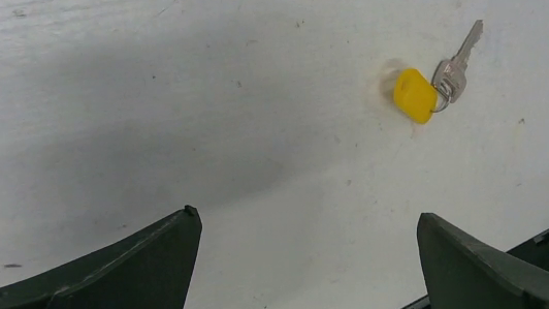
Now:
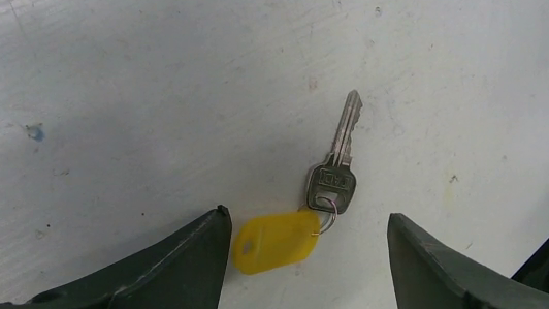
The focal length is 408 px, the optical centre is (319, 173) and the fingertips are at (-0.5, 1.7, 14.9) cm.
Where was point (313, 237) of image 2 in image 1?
[430, 112]
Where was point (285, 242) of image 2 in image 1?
[419, 100]
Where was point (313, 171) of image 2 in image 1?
[442, 64]
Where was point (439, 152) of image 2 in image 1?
[518, 94]
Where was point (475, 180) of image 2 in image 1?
[535, 130]
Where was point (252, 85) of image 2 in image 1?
out of view
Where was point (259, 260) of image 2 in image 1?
[405, 101]
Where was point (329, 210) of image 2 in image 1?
[445, 96]
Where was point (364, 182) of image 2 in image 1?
[468, 90]
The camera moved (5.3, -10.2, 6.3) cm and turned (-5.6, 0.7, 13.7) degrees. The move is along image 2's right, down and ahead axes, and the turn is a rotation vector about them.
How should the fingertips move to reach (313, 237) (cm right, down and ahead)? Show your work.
In image 1: (430, 112)
Lens distortion: small
Without the rotation = (430, 112) rotated by (5.6, -0.7, -13.7) degrees = (404, 46)
Shift in y = 46 - 237 = -191 px
Pixels from centre = 46 - 173 = -127 px
Depth = (focal length × move down - pixels from centre × move ahead) / shift = (408 × (-10.2) - (-127) × 6.3) / (-191) = (-4161.6 - (-800.1)) / (-191) = -3361.5 / (-191) = 17.6 cm
Right of the camera = (x - centre x) × depth / focal length = (313 - 319) × 17.6 / 408 = -0.3 cm
Down from the camera = (y - centre y) × depth / focal length = (237 - 173) × 17.6 / 408 = 2.8 cm
From the fingertips = (right, down, depth) - fingertips = (-0.3, 2.8, 17.6) - (-0.5, 1.7, 14.9) = (0.2, 1.1, 2.7) cm
Between the fingers? no
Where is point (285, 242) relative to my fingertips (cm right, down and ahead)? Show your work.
In image 1: (419, 100)
Lens distortion: small
Without the rotation = (419, 100) rotated by (5.6, -0.7, -13.7) degrees = (391, 37)
Shift in y = 37 - 242 = -205 px
Pixels from centre = 37 - 173 = -136 px
Depth = (focal length × move down - pixels from centre × move ahead) / shift = (408 × (-10.2) - (-136) × 6.3) / (-205) = (-4161.6 - (-856.8)) / (-205) = -3304.8 / (-205) = 16.1 cm
Right of the camera = (x - centre x) × depth / focal length = (285 - 319) × 16.1 / 408 = -1.3 cm
Down from the camera = (y - centre y) × depth / focal length = (242 - 173) × 16.1 / 408 = 2.7 cm
From the fingertips = (right, down, depth) - fingertips = (-1.3, 2.7, 16.1) - (-0.5, 1.7, 14.9) = (-0.8, 1.0, 1.2) cm
Between the fingers? maybe
